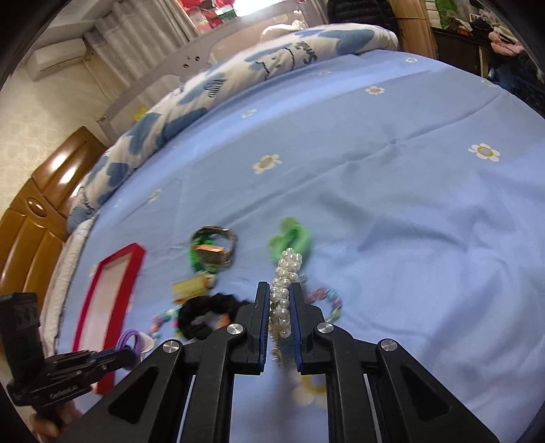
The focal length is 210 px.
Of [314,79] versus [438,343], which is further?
[314,79]

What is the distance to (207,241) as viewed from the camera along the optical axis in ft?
0.84

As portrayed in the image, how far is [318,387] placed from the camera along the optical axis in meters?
0.12

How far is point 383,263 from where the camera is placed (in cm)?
15.5

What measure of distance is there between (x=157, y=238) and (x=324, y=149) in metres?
0.32

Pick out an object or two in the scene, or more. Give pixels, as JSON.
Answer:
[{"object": "pearl bracelet", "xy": [284, 289]}]

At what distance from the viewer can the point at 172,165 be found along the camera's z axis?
1.787 ft

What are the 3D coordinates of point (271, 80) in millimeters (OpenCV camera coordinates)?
(-22, -581, 641)

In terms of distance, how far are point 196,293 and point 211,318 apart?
32mm

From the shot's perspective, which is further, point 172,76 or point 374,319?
point 172,76

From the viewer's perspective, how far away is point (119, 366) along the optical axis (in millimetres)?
130

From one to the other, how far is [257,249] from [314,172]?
124mm

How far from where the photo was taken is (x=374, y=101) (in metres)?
0.32

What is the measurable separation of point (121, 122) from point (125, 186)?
1.07m

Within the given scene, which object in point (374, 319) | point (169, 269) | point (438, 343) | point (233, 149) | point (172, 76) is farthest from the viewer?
point (172, 76)

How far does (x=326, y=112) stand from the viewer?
14.08 inches

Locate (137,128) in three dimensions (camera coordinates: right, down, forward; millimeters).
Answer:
(-641, -486, 716)

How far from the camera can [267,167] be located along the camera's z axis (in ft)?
1.04
